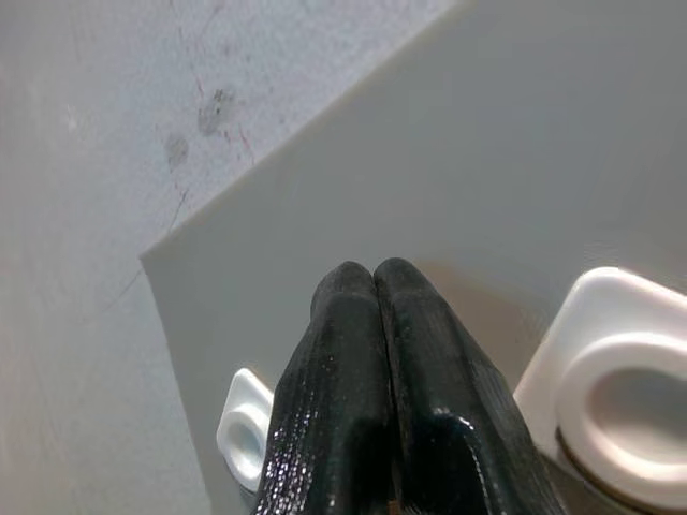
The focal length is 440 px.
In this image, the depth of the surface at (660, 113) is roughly 8.1 centimeters.
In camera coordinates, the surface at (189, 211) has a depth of 19.1 centimeters.
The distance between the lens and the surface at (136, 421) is 26.4 centimeters.
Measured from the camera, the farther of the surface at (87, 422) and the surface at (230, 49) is the surface at (87, 422).
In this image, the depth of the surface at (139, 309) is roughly 24.0 centimeters.
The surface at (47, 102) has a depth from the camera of 28.6 centimeters.
